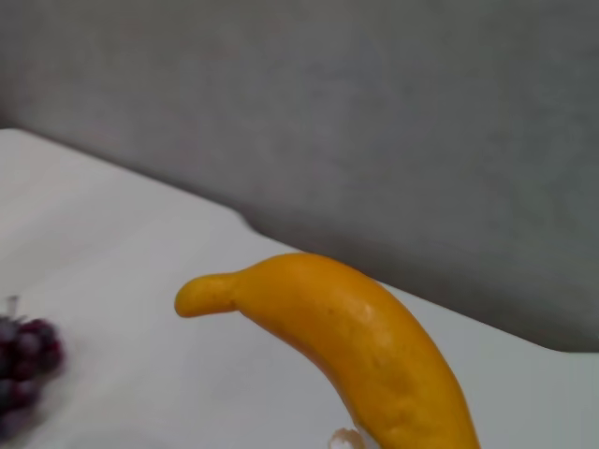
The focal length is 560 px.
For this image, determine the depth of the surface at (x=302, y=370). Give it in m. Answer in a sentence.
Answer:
Measured from the camera, the surface at (x=302, y=370) is 0.472 meters away.
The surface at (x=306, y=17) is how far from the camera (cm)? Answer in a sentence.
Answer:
The estimated depth of the surface at (x=306, y=17) from the camera is 51.0 centimeters.
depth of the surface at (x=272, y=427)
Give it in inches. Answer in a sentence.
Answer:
The surface at (x=272, y=427) lies at roughly 16.7 inches from the camera.
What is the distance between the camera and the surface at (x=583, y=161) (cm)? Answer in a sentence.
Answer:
In this image, the depth of the surface at (x=583, y=161) is roughly 45.8 centimeters.
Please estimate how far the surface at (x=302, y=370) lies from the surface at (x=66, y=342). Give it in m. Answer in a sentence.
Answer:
Taking depth into account, the surface at (x=302, y=370) and the surface at (x=66, y=342) are 0.200 meters apart.
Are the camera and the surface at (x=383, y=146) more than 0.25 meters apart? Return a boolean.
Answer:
True
